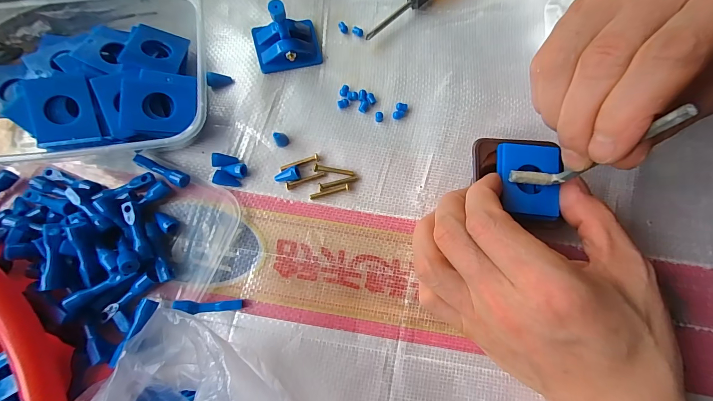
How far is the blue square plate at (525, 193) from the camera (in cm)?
19.1
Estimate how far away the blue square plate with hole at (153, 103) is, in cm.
20.5
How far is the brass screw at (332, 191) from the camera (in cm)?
21.8
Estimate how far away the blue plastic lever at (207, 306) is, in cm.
19.6
